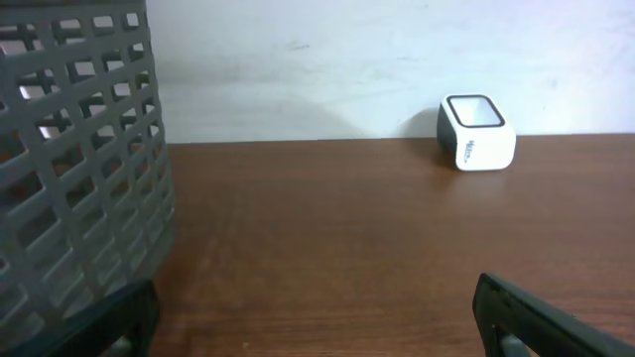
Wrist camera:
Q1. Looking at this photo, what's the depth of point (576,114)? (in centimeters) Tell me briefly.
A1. Looking through the camera, point (576,114) is about 59.0 centimetres away.

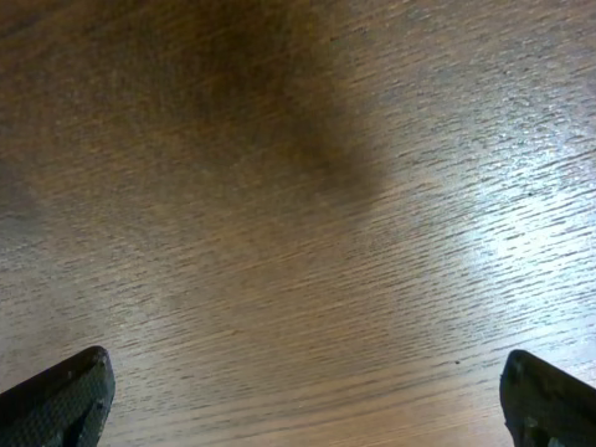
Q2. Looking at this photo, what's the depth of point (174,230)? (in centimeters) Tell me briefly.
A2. Looking through the camera, point (174,230) is about 12.0 centimetres away.

